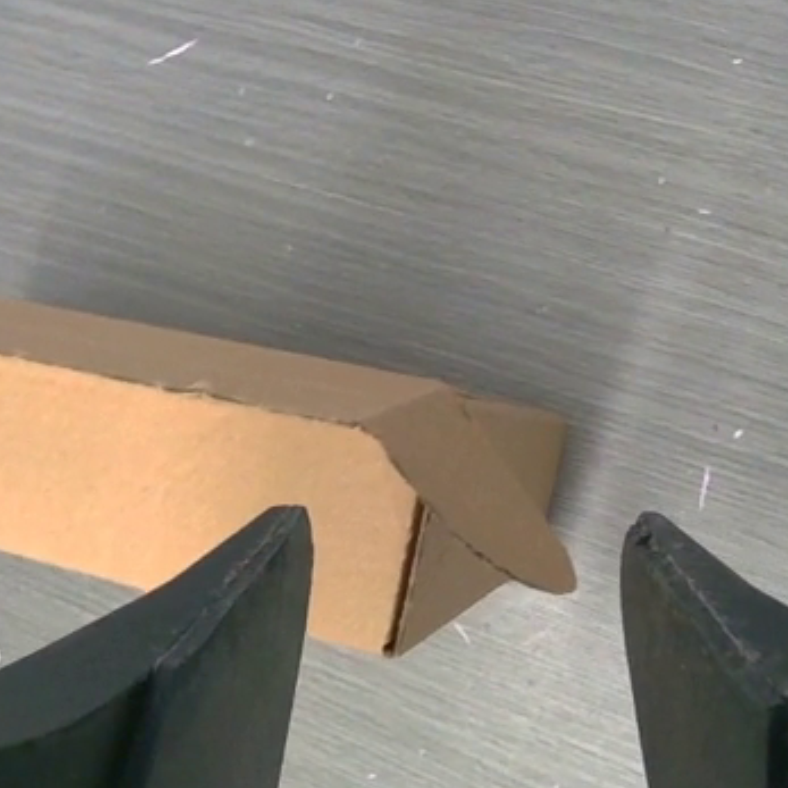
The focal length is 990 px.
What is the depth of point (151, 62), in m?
0.458
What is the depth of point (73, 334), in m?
0.248
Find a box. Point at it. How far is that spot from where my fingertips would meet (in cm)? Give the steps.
Where the fingertips would meet: at (458, 527), depth ~ 14.9 cm
Box: at (71, 439), depth ~ 24.4 cm
Ahead = object depth - fingertip depth = 24.4 - 14.9 = 9.5 cm
Right of the fingertips ~ -9.8 cm
Down from the fingertips ~ -1.0 cm
Straight-line distance = sqrt(ahead**2 + right**2 + down**2) = sqrt(9.5**2 + (-9.8)**2 + (-1.0)**2) = 13.7 cm
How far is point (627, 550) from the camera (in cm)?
14.4
